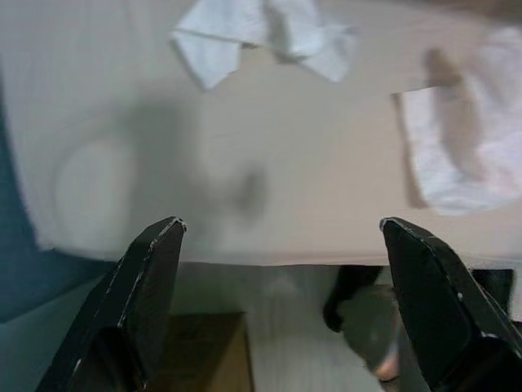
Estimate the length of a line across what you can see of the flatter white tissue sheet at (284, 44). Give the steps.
Real size ~ 15.7 cm
Edges: (175, 44), (353, 44)
Size in the image = 353 - 175 = 178 px
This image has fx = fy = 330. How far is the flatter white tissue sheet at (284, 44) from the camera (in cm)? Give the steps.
Depth = focal length * real size / size in the image = 330 * 15.7 / 178 = 29.1 cm
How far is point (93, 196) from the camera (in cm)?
32.3
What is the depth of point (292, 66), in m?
0.269
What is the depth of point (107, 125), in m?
0.318
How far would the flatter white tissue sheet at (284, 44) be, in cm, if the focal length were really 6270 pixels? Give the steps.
Depth = focal length * real size / size in the image = 6270 * 15.7 / 178 = 553.0 cm
